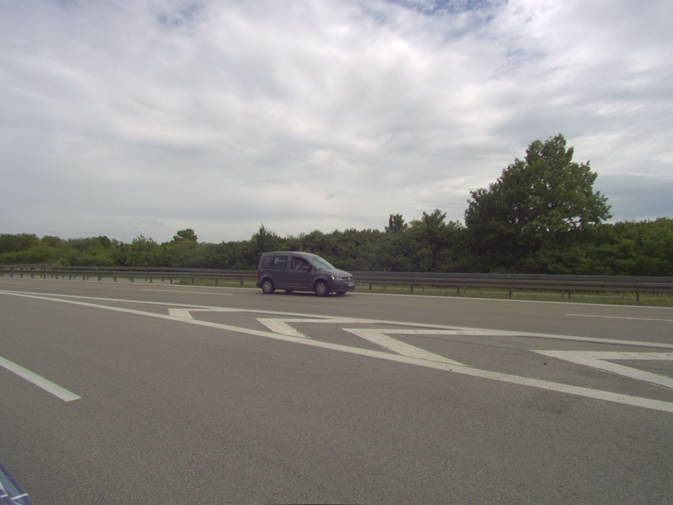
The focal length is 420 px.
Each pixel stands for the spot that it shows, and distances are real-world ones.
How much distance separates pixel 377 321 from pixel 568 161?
32589mm

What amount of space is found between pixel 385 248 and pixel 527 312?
29751 mm

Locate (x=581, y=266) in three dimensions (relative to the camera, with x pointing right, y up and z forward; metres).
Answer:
(17.84, -0.96, 31.40)

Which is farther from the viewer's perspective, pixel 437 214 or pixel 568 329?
pixel 437 214

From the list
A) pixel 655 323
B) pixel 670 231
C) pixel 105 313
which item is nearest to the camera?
pixel 655 323

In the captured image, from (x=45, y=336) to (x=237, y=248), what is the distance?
43.7 meters

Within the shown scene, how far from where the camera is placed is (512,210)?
116ft

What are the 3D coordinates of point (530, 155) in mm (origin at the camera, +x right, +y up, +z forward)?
(16311, 7960, 36085)

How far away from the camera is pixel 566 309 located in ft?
41.6

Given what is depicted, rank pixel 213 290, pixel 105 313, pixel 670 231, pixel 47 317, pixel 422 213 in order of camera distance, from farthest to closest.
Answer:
pixel 422 213
pixel 670 231
pixel 213 290
pixel 105 313
pixel 47 317

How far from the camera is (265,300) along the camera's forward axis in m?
15.0

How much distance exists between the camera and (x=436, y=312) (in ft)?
37.7

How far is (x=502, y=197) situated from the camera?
35.0 m

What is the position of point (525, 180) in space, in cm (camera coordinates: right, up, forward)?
(1612, 599, 3674)

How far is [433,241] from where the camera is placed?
4019 centimetres

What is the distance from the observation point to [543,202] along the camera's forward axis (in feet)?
109

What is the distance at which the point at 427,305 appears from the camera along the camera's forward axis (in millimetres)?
13410

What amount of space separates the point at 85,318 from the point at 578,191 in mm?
34505

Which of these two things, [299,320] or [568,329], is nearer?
[568,329]

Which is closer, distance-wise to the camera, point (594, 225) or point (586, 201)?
point (586, 201)

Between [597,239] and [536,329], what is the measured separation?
3070 centimetres

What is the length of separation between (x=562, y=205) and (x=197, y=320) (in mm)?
35233

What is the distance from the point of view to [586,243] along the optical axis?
34.0 metres
